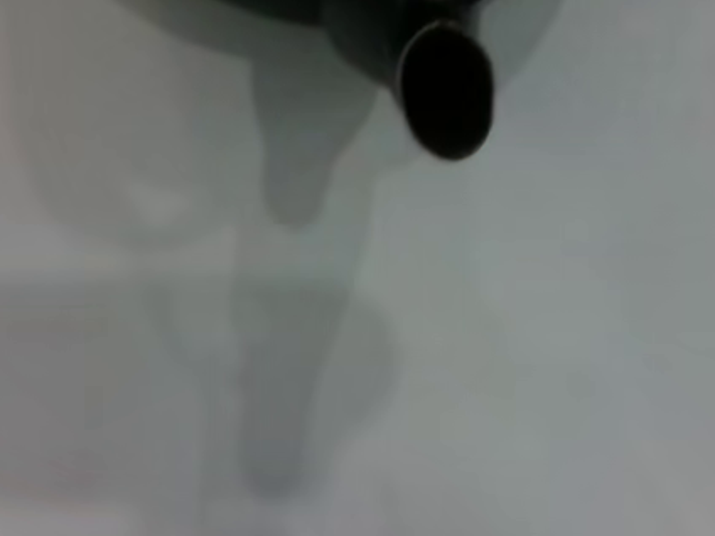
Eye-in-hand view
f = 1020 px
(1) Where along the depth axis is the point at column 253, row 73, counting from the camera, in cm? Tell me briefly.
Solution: 22.6 cm, roughly.
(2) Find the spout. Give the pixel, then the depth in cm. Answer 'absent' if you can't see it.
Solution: column 446, row 78, 14.4 cm
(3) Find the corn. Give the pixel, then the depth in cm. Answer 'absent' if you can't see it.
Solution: absent
